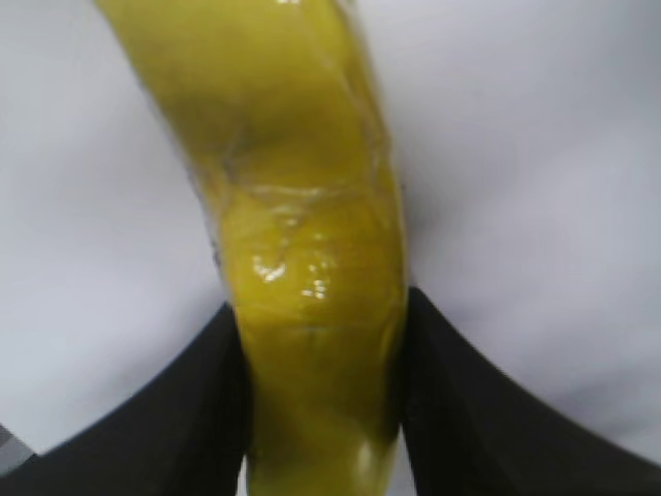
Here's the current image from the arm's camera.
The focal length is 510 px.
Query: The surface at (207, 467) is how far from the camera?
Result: Roughly 0.074 m from the viewpoint.
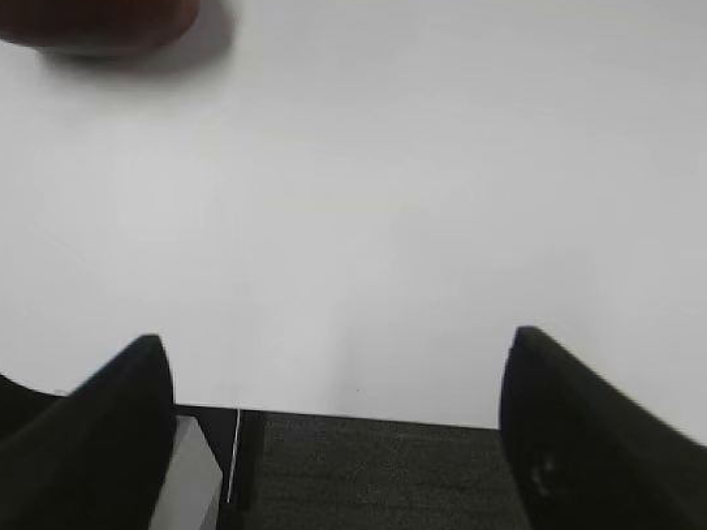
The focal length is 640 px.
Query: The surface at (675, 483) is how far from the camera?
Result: Roughly 0.073 m from the viewpoint.
